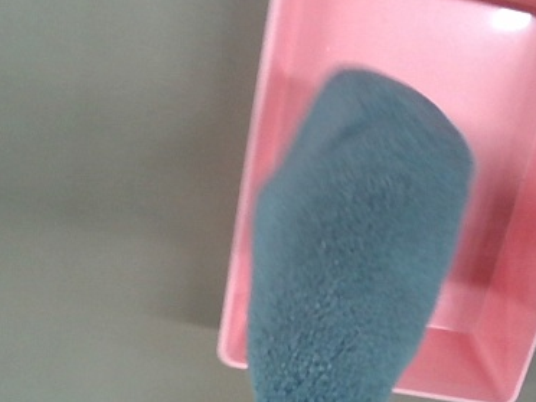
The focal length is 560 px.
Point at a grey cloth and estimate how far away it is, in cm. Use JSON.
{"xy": [360, 211], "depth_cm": 16.2}
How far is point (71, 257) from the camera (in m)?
0.51
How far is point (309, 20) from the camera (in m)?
0.45
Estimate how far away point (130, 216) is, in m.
0.50
